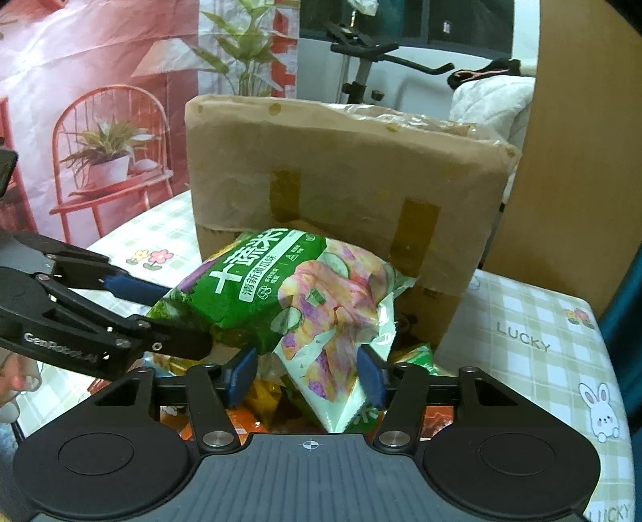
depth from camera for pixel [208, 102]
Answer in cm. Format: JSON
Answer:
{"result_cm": 23.9}
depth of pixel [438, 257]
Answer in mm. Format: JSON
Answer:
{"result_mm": 234}
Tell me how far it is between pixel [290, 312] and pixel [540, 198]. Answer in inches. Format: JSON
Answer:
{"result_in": 24.6}
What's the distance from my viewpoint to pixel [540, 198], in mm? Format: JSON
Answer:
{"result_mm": 476}
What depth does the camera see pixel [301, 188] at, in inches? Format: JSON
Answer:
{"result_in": 9.8}
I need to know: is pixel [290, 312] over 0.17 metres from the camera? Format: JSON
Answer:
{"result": false}
